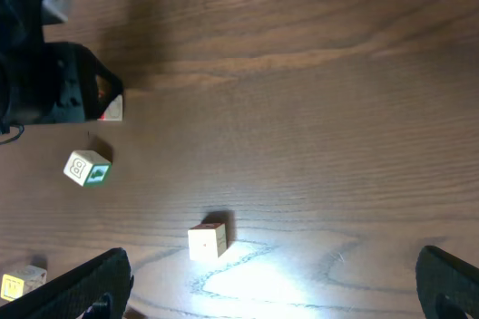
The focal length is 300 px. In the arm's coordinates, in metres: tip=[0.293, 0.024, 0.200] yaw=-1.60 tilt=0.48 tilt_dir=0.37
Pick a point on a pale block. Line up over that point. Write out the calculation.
Pale block: at (24, 280)
Spot straight below the gripper: (311, 198)
Error right in the picture: about -0.332 m
Error up in the picture: about -0.103 m
Picture right, in the arm's axes = (cos(yaw), sin(yaw)) = (cos(-1.60), sin(-1.60)) = (-0.029, -1.000)
Picture up, in the arm's axes = (-sin(yaw), cos(yaw)) = (1.000, -0.029)
Move = error right * picture right + error up * picture up = -0.332 * (-0.029, -1.000) + (-0.103) * (1.000, -0.029) = (-0.093, 0.335) m
Target = tip + move = (0.293, 0.024) + (-0.093, 0.335) = (0.200, 0.359) m
Distance to move = sqrt((-0.093)^2 + 0.335^2) = 0.348 m
Lined up before the move (within 0.02 m)? 0.348 >= 0.02, so no
